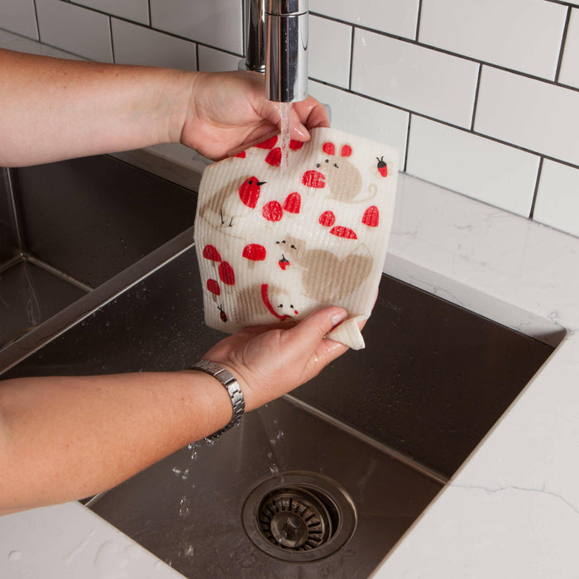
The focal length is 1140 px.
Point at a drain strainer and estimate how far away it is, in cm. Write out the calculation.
Position in the image: (299, 516)
Opposite edges: (243, 514), (355, 518)
Apparent size = √((355 − 243)² + (518 − 514)²) = 112 px
True size ≈ 11.0 cm
Distance = focal length × true size / apparent size = 1140 × 11.0 / 112 = 112.0 cm
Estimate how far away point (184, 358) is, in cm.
121.5
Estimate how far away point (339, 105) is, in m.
1.20
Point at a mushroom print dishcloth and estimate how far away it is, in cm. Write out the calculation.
Position in the image: (295, 231)
Opposite edges: (204, 307), (394, 150)
Apparent size = √((394 − 204)² + (307 − 150)²) = 246 px
True size ≈ 21.8 cm
Distance = focal length × true size / apparent size = 1140 × 21.8 / 246 = 101.0 cm
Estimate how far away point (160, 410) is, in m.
0.89
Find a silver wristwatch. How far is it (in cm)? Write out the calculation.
Position in the image: (228, 387)
Opposite edges: (214, 362), (235, 424)
Apparent size = √((235 − 214)² + (424 − 362)²) = 65 px
True size ≈ 5.5 cm
Distance = focal length × true size / apparent size = 1140 × 5.5 / 65 = 96.5 cm
